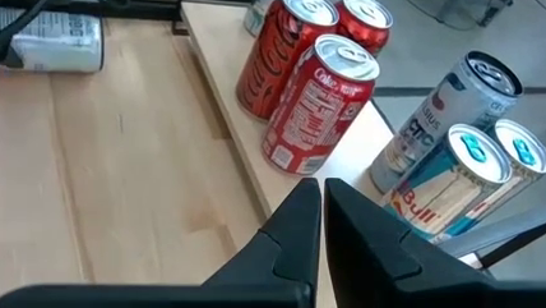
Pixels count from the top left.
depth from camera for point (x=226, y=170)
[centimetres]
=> 42.7 cm
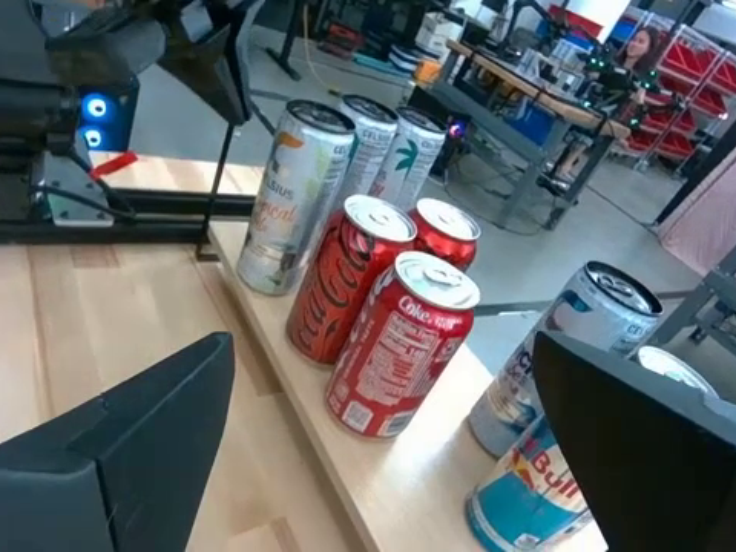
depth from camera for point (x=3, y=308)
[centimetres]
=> 36.5 cm
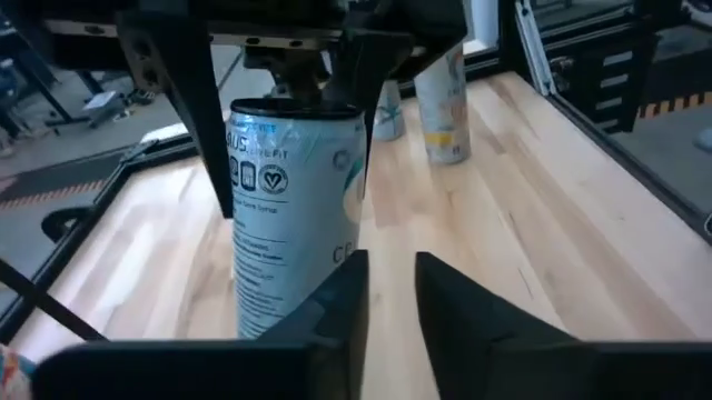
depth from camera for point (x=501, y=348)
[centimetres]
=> 5.5 cm
